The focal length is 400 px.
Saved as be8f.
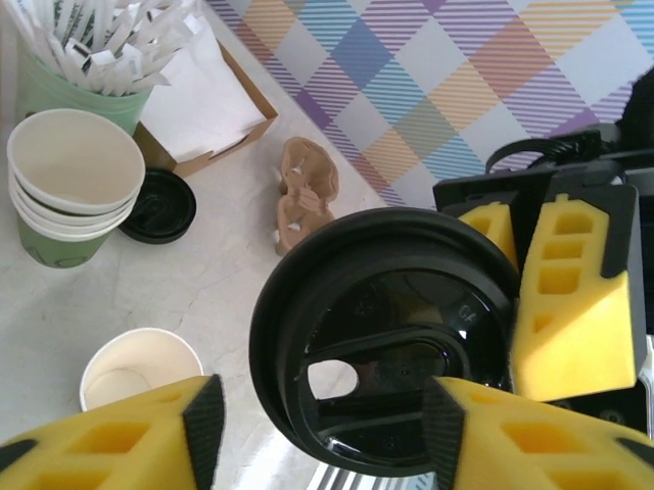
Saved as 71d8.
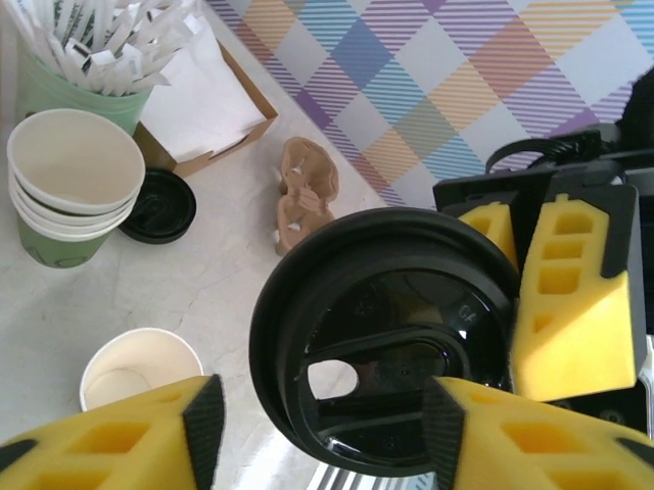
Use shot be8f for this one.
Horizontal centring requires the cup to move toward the right.
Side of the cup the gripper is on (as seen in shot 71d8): right
